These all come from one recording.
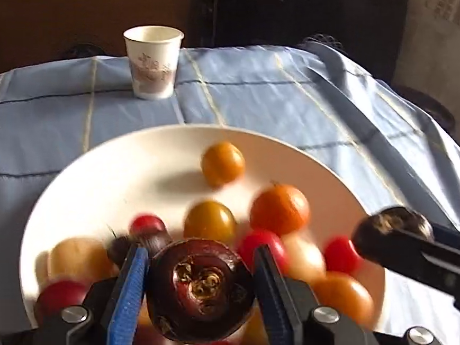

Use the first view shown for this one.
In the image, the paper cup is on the left.
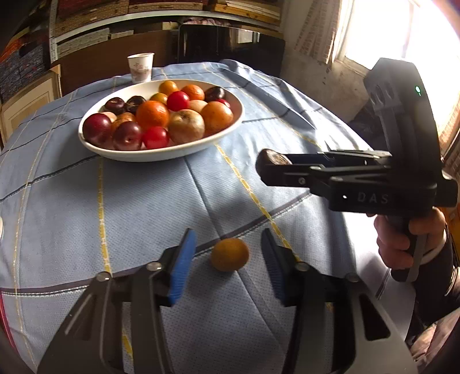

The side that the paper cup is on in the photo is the left.
